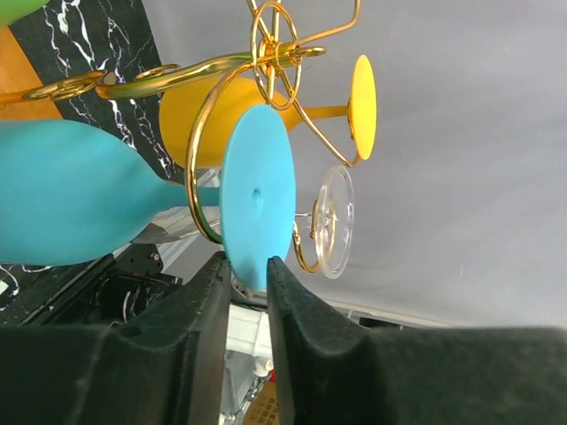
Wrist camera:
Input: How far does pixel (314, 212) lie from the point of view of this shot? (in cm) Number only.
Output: 23.0
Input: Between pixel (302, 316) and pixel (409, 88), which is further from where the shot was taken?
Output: pixel (409, 88)
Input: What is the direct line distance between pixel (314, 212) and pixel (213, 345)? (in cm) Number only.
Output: 15.6
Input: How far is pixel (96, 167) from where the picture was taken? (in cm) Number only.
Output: 17.2
